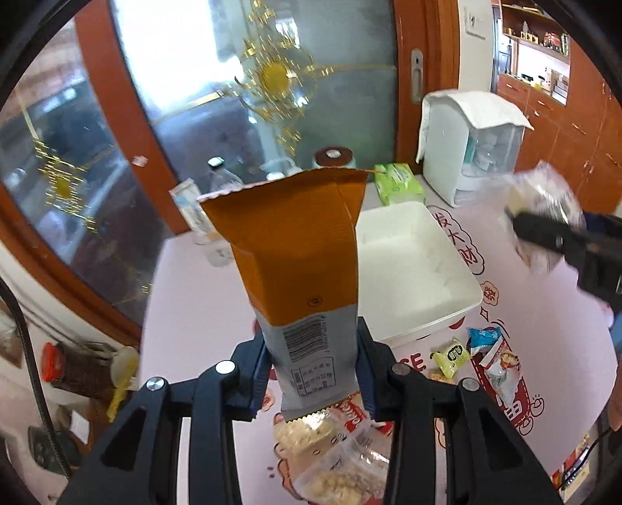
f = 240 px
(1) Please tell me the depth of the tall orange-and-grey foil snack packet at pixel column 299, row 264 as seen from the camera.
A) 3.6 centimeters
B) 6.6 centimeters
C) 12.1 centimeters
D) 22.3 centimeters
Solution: B) 6.6 centimeters
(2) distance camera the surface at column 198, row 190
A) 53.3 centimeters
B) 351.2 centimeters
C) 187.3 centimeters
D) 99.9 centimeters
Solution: A) 53.3 centimeters
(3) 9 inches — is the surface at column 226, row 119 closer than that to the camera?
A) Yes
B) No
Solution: B) No
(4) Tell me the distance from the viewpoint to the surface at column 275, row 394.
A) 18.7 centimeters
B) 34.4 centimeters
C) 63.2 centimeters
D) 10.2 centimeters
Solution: B) 34.4 centimeters
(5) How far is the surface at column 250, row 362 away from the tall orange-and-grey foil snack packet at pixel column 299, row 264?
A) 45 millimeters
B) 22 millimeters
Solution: A) 45 millimeters
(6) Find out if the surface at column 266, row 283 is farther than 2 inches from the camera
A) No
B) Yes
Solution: B) Yes
